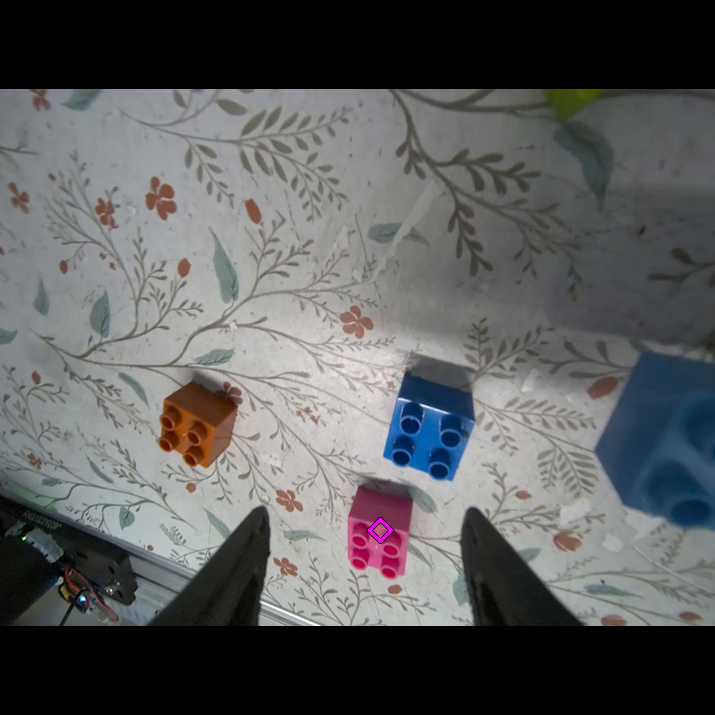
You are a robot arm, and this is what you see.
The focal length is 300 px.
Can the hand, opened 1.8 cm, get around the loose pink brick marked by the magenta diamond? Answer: no
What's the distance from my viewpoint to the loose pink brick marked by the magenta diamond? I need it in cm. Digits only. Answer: 15
